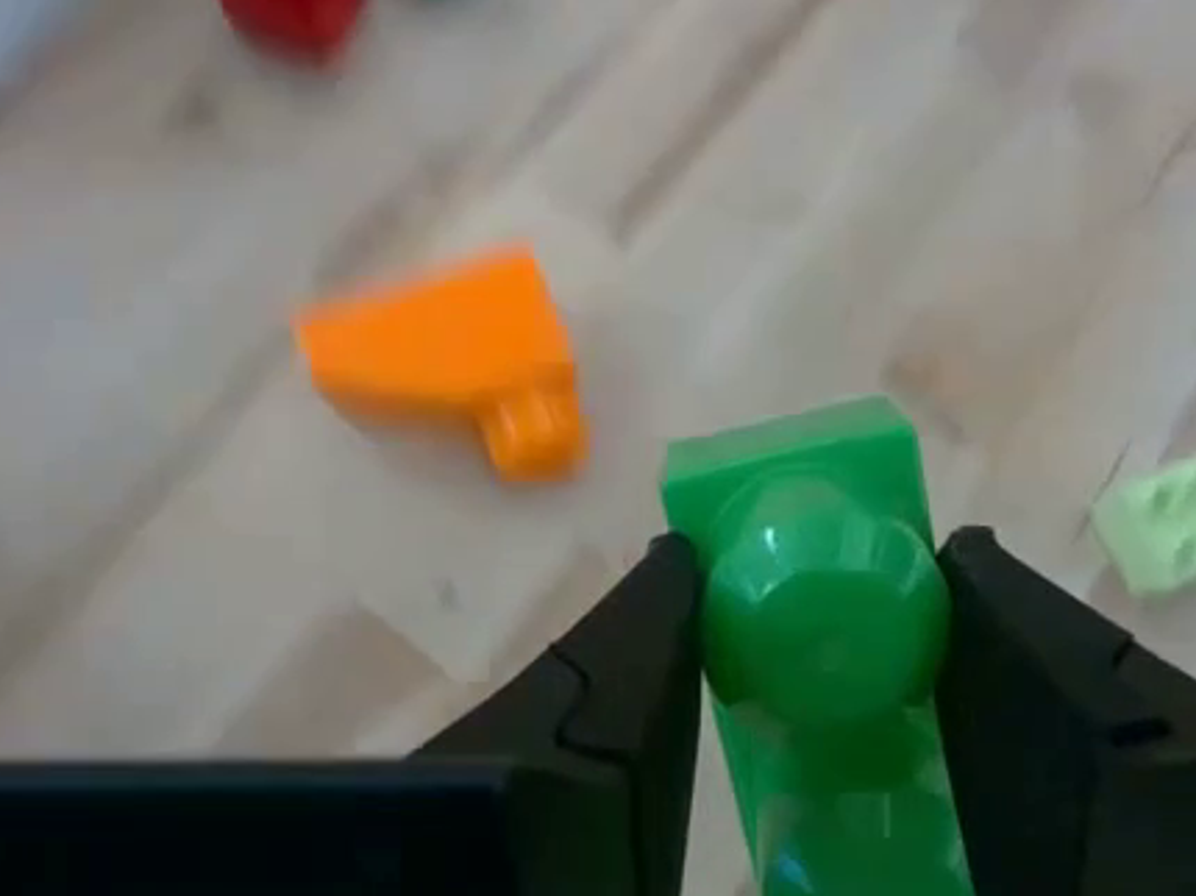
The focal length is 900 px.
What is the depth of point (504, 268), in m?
0.24
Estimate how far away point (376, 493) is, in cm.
24.5
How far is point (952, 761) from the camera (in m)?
0.09
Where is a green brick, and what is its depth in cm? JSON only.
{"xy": [802, 571], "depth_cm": 8.6}
